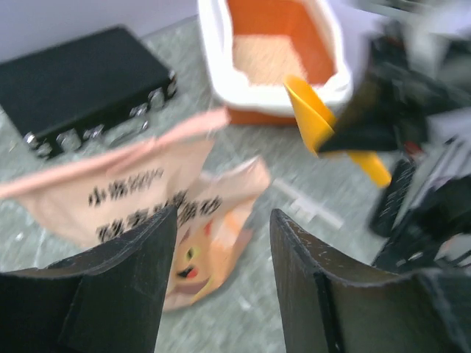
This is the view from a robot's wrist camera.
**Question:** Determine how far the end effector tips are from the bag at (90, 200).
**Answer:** ~14.4 centimeters

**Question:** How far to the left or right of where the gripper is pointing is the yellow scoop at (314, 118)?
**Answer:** 8.4 centimeters to the right

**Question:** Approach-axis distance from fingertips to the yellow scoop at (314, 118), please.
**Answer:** ~15.0 centimeters

